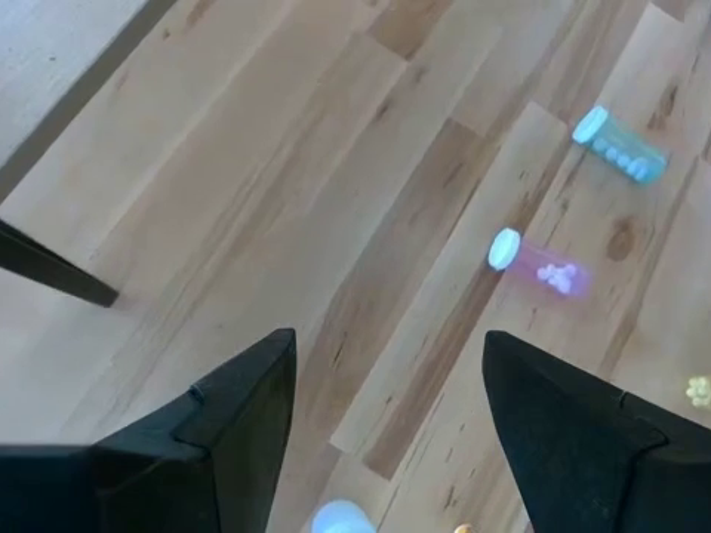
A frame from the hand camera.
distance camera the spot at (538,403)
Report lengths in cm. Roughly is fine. 8cm
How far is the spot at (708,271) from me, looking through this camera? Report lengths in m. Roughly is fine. 0.35m
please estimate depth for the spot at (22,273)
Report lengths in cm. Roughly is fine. 18cm
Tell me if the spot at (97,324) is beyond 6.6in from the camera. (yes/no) yes
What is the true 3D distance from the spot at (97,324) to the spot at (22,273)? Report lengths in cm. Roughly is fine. 10cm
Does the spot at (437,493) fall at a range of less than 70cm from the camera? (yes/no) yes
